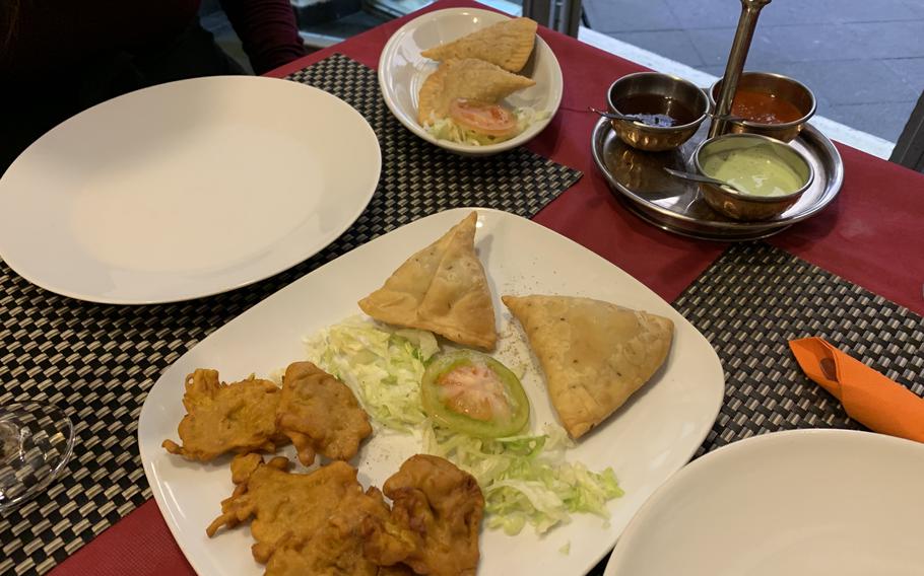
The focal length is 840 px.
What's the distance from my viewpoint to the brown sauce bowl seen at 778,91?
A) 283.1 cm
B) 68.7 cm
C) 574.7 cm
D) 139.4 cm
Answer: B
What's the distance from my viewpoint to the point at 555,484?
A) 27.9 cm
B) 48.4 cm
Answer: B
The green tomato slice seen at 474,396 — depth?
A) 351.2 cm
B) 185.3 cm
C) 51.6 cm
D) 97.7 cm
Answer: C
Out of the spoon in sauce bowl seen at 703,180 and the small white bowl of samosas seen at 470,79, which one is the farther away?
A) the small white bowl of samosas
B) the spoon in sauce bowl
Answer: A
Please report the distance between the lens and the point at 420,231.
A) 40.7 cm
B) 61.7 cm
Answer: B
